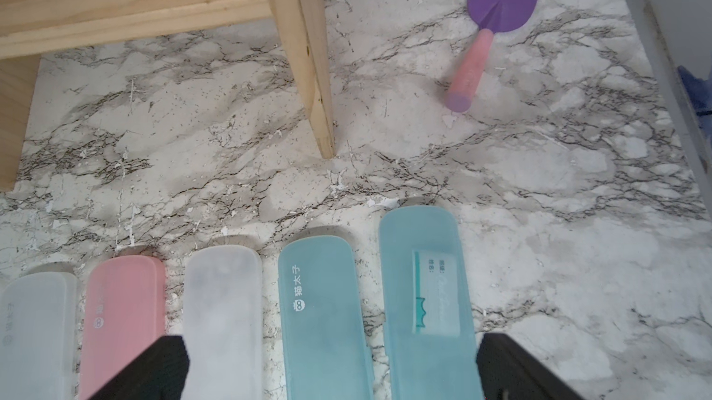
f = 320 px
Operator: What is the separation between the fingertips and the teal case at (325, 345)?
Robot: 21.6cm
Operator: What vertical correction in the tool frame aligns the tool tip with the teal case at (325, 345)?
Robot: down: 17.1cm
